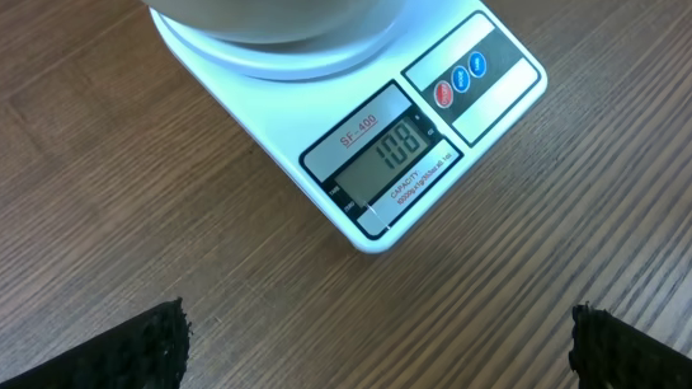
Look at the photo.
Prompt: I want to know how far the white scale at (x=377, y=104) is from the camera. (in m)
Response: 0.214 meters

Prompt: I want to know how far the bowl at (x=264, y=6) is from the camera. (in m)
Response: 0.147 meters

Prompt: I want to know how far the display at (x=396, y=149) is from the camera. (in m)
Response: 0.211 meters

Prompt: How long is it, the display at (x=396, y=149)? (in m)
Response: 0.050 meters

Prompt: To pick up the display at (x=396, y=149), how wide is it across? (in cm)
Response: 2.0 centimeters

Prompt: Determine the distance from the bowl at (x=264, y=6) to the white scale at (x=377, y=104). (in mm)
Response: 81 millimeters

